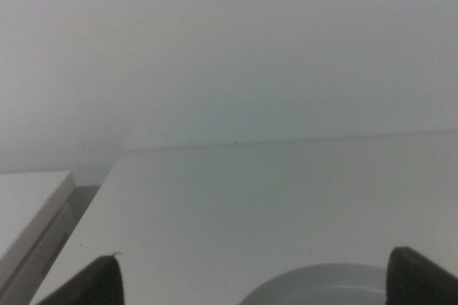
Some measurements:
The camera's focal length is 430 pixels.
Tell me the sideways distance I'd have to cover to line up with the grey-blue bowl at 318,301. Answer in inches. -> Right by 2.3 in
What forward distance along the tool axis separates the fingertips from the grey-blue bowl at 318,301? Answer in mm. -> 188 mm
